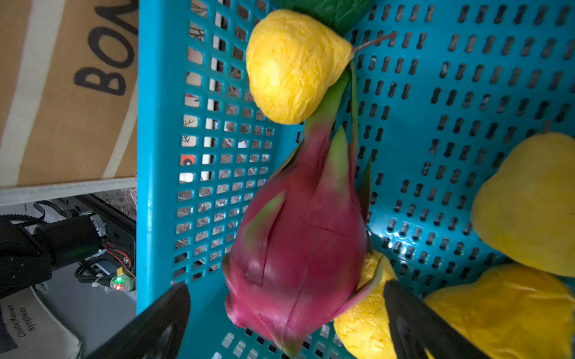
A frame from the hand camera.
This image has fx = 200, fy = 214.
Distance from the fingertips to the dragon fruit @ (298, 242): two centimetres.
